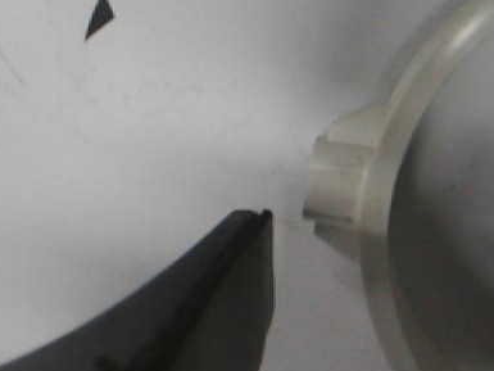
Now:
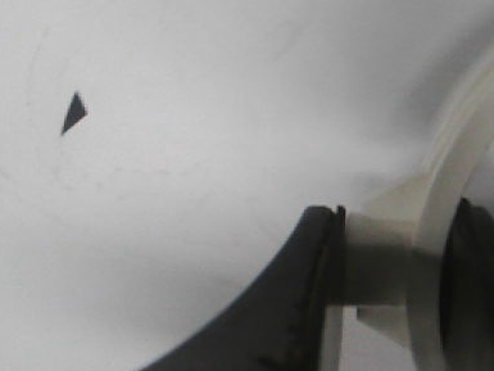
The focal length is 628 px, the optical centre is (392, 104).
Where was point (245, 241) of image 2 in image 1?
[283, 167]
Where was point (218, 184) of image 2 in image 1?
[256, 103]
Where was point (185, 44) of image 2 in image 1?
out of view
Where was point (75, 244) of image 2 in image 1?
[96, 161]
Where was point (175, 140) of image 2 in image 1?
[211, 53]
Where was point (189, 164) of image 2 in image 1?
[225, 81]
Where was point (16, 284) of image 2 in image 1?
[30, 201]
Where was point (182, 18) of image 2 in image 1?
out of view
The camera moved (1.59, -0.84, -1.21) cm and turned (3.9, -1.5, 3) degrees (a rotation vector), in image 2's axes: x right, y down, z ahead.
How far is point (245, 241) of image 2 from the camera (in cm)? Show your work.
In image 1: (283, 167)
Lens distortion: small
Without the rotation = (283, 167) rotated by (-3.9, 1.5, -3) degrees = (303, 215)
Disparity in x = 303 - 245 = 58 px
Pixels from centre = 303 - 392 = -89 px
Depth = (focal length × move right - pixels from centre × move ahead) / disparity = (628 × 1.59 - (-89) × (-1.21)) / 58 = (998.52 - 107.69) / 58 = 890.83 / 58 = 15.4 cm
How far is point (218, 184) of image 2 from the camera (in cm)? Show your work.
In image 1: (256, 103)
Lens distortion: small
Without the rotation = (256, 103) rotated by (-3.9, 1.5, -3) degrees = (274, 152)
Disparity in x = 274 - 218 = 56 px
Pixels from centre = 274 - 392 = -118 px
Depth = (focal length × move right - pixels from centre × move ahead) / disparity = (628 × 1.59 - (-118) × (-1.21)) / 56 = (998.52 - 142.78) / 56 = 855.74 / 56 = 15.3 cm
